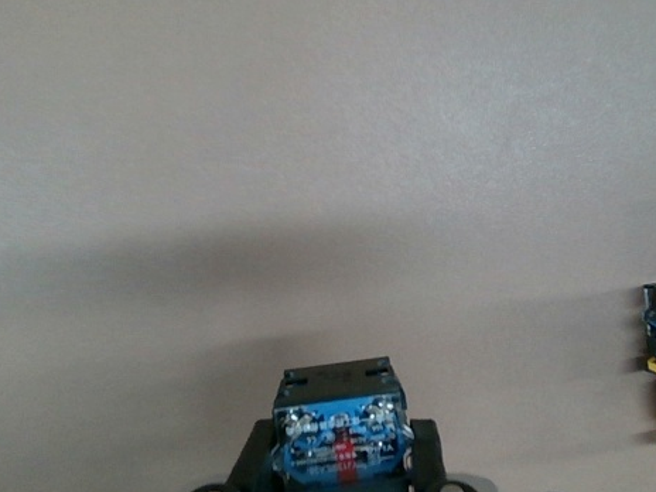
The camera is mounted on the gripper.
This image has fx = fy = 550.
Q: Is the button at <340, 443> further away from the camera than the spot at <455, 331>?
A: No.
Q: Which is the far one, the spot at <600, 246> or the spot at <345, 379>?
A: The spot at <600, 246>.
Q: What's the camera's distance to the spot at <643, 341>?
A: 23.9 cm.
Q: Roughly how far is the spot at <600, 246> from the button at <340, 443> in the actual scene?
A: 16.1 cm.
